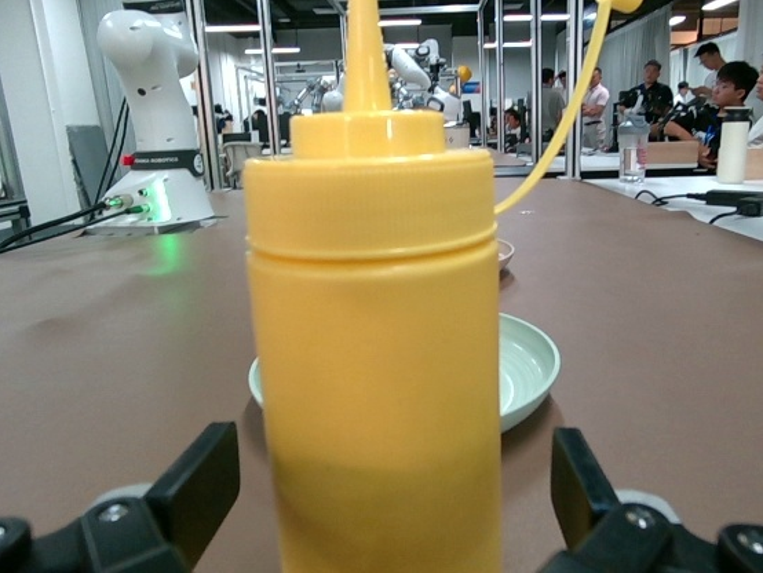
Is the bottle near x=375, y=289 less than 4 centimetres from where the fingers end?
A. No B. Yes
A.

